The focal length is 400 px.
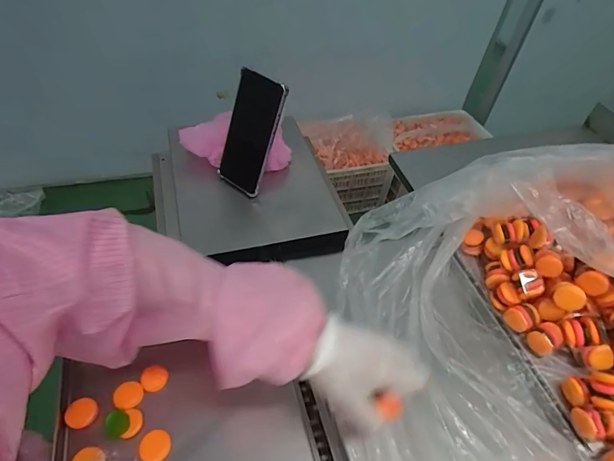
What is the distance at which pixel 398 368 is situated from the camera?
0.347 m

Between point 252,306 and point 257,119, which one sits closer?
point 252,306

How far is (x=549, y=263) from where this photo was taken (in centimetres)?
47.5

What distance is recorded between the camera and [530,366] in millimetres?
456

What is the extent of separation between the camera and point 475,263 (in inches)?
21.47

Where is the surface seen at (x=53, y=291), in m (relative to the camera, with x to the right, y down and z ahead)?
(-0.179, 0.043, 0.279)

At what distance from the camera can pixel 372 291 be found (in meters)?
0.506

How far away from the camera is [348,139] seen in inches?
63.24

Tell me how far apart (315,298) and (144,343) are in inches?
6.48

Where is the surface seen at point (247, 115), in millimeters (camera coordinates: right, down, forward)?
(-83, -159, 551)

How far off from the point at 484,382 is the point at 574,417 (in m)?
0.087

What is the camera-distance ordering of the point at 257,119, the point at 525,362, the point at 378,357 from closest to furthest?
the point at 378,357 < the point at 525,362 < the point at 257,119

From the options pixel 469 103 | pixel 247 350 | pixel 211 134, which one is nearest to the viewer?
pixel 247 350

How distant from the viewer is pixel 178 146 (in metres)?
0.647

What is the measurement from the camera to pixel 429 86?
179.6 centimetres

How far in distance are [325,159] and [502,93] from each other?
3.223 feet

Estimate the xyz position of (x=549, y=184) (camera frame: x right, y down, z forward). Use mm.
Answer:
(328, -62, 537)

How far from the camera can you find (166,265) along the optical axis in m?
0.357

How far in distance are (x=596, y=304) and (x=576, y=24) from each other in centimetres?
171.7

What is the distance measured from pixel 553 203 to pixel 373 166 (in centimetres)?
111.5

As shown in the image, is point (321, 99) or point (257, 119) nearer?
point (257, 119)

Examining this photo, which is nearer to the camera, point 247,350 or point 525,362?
point 247,350

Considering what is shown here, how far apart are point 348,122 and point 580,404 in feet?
4.255
